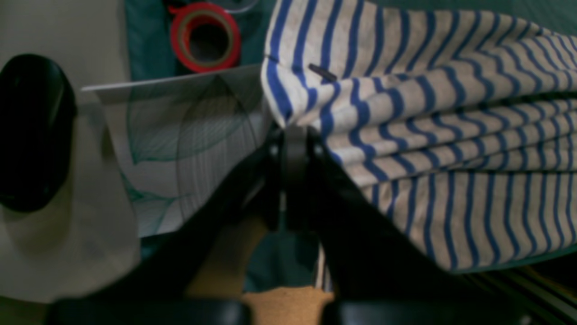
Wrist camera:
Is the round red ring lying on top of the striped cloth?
No, it is beside the cloth.

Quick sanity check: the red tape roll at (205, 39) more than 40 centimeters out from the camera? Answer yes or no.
no

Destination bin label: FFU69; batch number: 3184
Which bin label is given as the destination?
FFU69

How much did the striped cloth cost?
The photo can't tell

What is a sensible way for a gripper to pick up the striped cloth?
Pinch a raised fold gently

